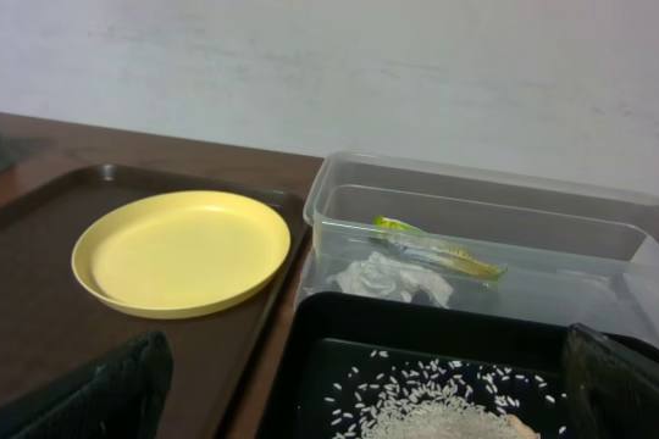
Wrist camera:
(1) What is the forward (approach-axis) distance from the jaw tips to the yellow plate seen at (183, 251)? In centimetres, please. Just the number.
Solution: 25.7
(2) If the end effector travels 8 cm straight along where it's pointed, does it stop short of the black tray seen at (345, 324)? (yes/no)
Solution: yes
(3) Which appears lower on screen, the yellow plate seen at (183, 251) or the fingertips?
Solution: the fingertips
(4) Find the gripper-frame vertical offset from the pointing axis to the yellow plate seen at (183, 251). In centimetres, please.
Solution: 11.5 down
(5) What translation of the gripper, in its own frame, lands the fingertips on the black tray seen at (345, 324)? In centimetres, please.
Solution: 1.0 to the left, then 13.1 down, then 17.1 forward
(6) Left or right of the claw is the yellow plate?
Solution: left
